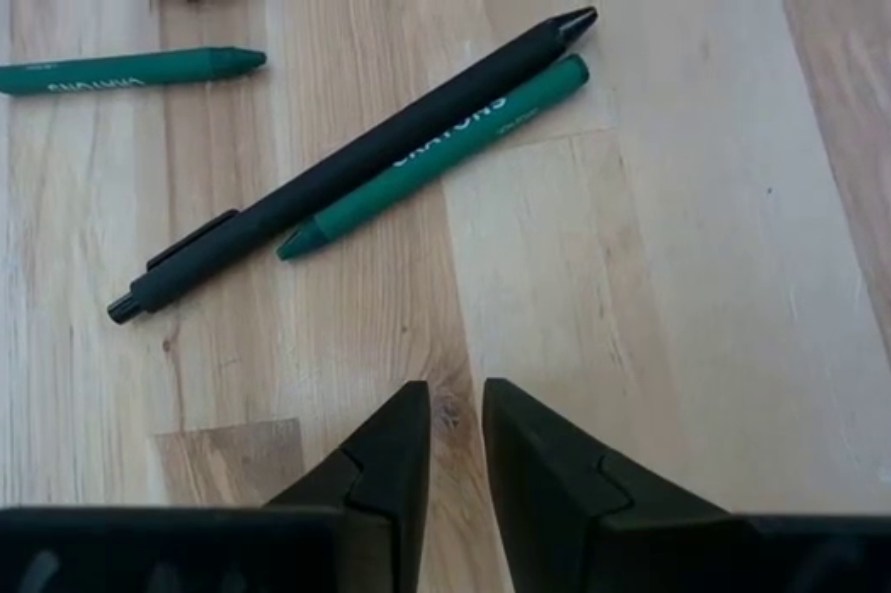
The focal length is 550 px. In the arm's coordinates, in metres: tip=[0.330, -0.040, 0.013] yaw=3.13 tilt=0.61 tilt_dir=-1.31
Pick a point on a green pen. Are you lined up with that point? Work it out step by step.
Green pen: at (550, 87)
Spot straight below the gripper: (468, 412)
Offset right in the image ≈ 0.022 m
Offset up in the image ≈ 0.077 m
Image right, in the arm's axes = (cos(yaw), sin(yaw)) = (cos(3.13), sin(3.13)) = (-1.000, 0.012)
Image up, in the arm's axes = (-sin(yaw), cos(yaw)) = (-0.012, -1.000)
Move = offset right × image right + offset up × image up = 0.022 × (-1.000, 0.012) + 0.077 × (-0.012, -1.000) = (-0.023, -0.077) m
Goal = tip + move = (0.330, -0.040) + (-0.023, -0.077) = (0.307, -0.117) m
Distance to move = √((-0.023)² + (-0.077)²) = 0.080 m
Lined up (within 0.02 m)? 0.080 ≥ 0.02, so no
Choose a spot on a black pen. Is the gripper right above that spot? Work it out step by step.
Black pen: at (237, 231)
Spot straight below the gripper: (468, 412)
Offset right in the image ≈ -0.058 m
Offset up in the image ≈ 0.046 m
Image right, in the arm's axes = (cos(yaw), sin(yaw)) = (cos(3.13), sin(3.13)) = (-1.000, 0.012)
Image up, in the arm's axes = (-sin(yaw), cos(yaw)) = (-0.012, -1.000)
Move = offset right × image right + offset up × image up = -0.058 × (-1.000, 0.012) + 0.046 × (-0.012, -1.000) = (0.057, -0.047) m
Goal = tip + move = (0.330, -0.040) + (0.057, -0.047) = (0.387, -0.087) m
Distance to move = √(0.057² + (-0.047)²) = 0.074 m
Lined up (within 0.02 m)? 0.074 ≥ 0.02, so no
